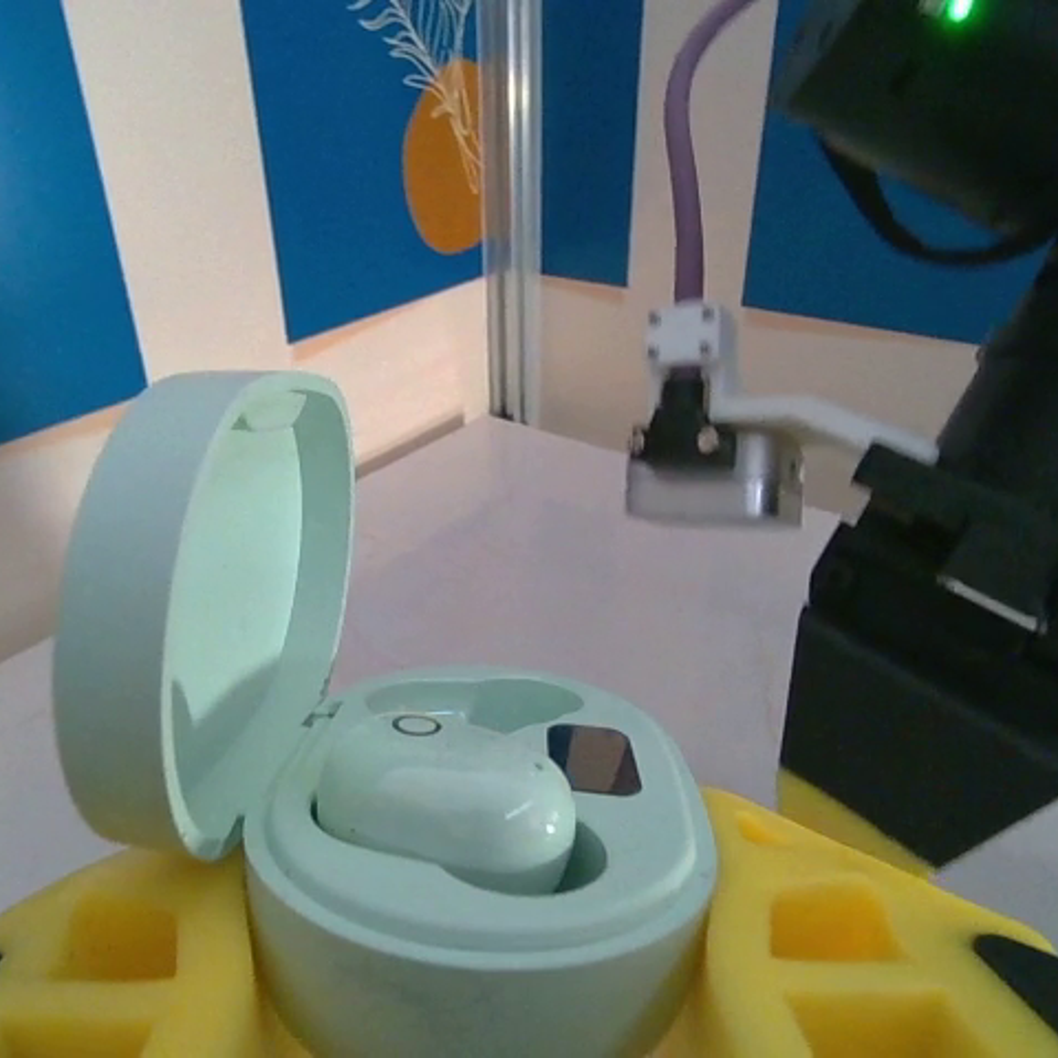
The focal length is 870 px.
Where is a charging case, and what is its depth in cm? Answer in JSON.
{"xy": [197, 721], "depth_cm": 7.9}
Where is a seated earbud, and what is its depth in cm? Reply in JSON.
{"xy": [448, 792], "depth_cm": 6.5}
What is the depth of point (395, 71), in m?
0.691
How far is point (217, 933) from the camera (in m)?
0.062
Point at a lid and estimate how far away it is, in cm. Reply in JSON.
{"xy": [208, 563], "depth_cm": 8.3}
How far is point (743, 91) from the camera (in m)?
0.668
